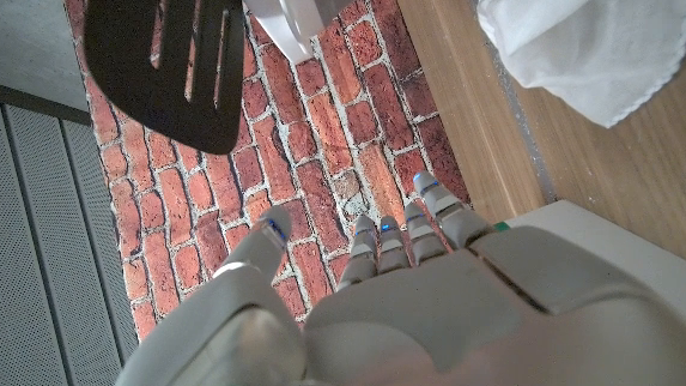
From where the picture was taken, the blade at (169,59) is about 0.129 meters away.
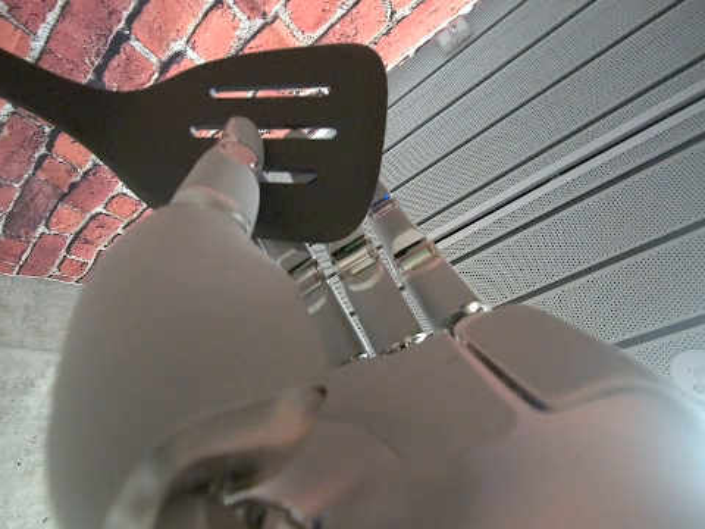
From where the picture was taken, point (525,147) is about 1.422 meters away.
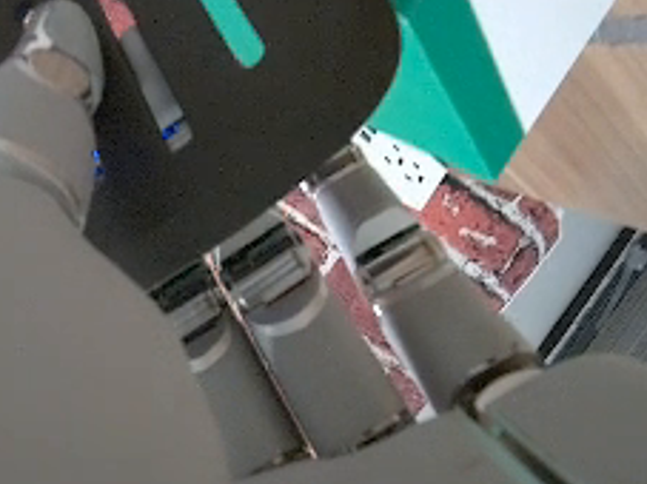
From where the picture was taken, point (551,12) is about 0.265 meters away.
